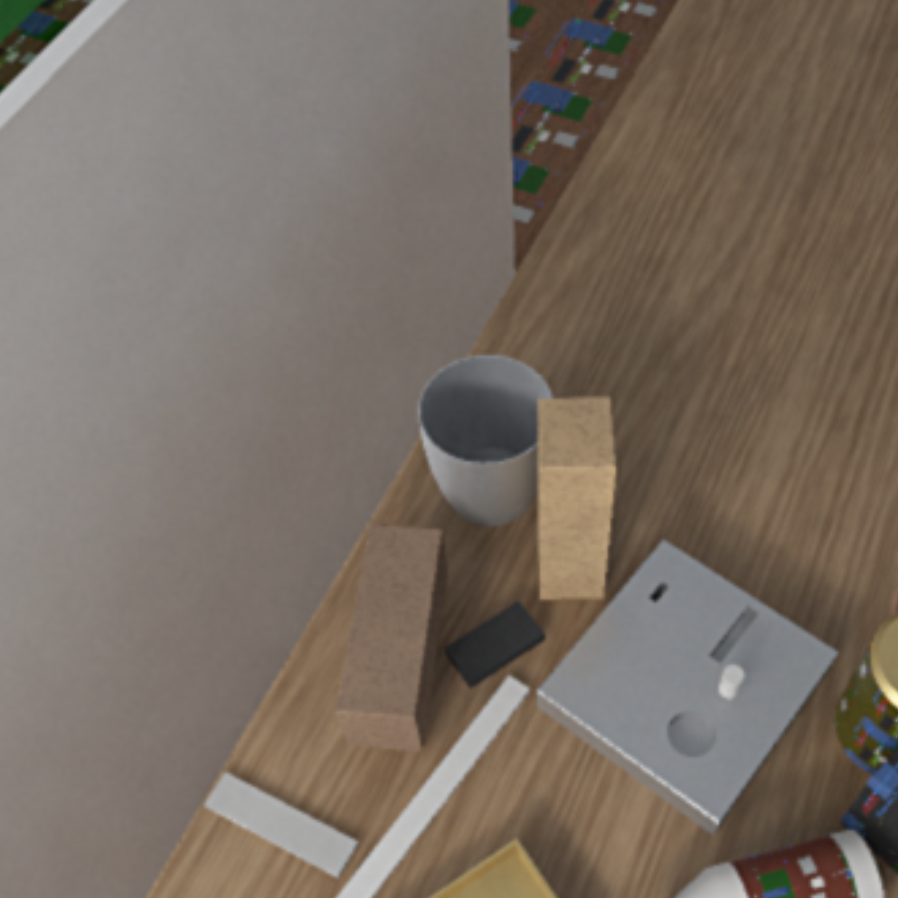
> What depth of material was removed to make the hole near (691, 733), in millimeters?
10 mm
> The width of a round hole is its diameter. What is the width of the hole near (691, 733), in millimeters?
31 mm
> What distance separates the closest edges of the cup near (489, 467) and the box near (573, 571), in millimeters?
7 mm
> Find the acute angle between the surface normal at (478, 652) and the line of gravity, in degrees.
0°
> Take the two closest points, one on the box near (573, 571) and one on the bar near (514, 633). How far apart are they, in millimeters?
16 mm
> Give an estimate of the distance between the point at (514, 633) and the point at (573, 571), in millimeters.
61 mm
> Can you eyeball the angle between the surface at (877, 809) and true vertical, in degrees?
0°
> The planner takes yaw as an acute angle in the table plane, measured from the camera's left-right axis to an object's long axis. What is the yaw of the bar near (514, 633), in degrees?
33°
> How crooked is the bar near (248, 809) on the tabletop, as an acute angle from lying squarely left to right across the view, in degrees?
29°
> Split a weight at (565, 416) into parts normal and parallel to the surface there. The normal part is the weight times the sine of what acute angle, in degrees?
90°
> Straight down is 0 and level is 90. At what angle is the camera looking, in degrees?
35°
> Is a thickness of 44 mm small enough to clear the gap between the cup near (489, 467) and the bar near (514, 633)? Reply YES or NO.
YES
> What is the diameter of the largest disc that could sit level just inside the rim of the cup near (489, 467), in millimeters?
90 mm
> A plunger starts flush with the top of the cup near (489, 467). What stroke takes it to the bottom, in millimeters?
96 mm
